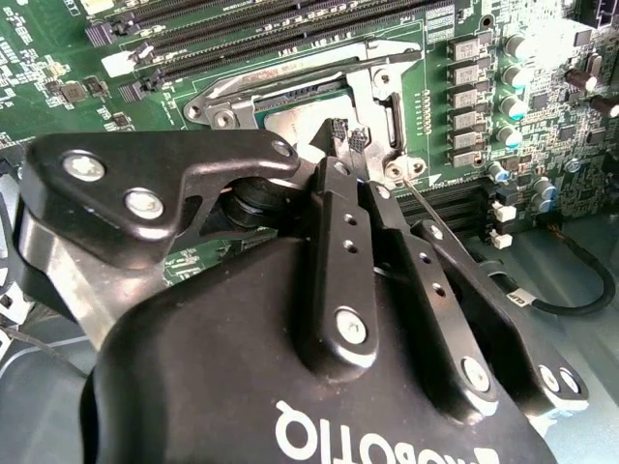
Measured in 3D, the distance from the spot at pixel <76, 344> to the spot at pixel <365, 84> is 232 millimeters.
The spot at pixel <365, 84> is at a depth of 157 millimeters.
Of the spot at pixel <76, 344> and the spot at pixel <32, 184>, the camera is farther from the spot at pixel <76, 344>.
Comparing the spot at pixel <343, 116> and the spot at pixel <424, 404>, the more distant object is the spot at pixel <343, 116>.
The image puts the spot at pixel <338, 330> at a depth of 69 millimeters.
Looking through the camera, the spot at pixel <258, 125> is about 166 millimeters away.
